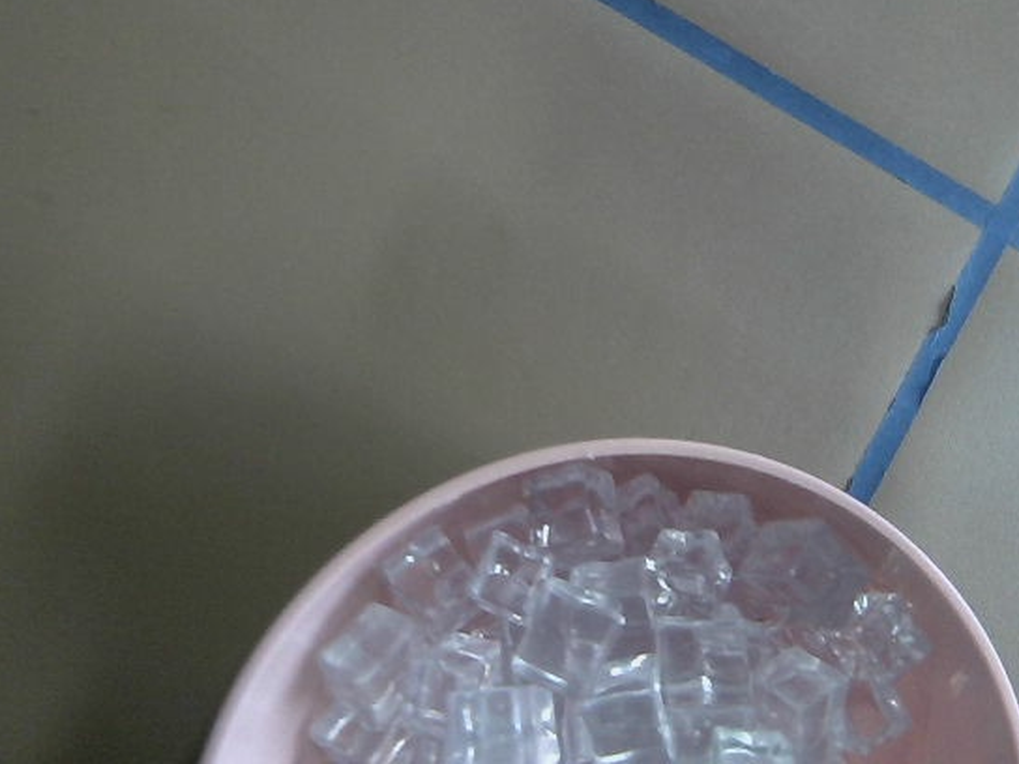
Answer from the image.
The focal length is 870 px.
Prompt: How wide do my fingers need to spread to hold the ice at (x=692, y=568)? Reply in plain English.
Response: From the image, the width of the ice at (x=692, y=568) is estimated at 2.2 centimeters.

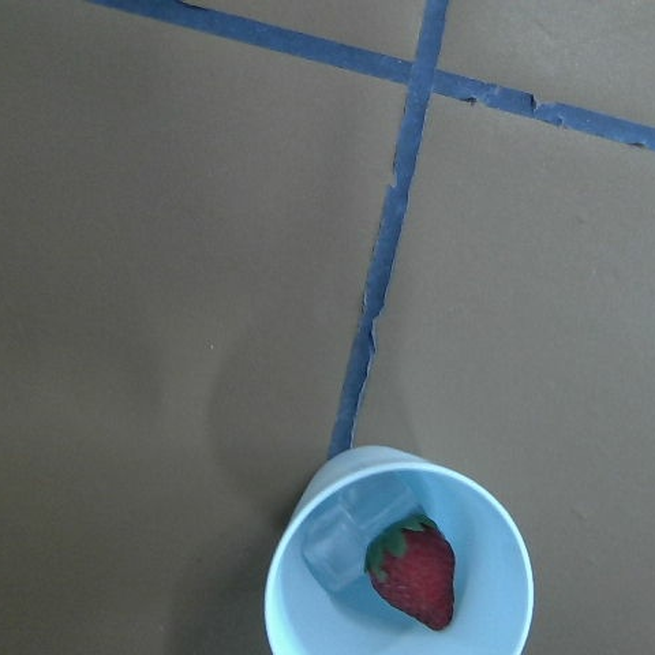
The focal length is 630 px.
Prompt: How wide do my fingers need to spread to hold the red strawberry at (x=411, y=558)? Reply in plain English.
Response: From the image, the width of the red strawberry at (x=411, y=558) is estimated at 3.8 centimeters.

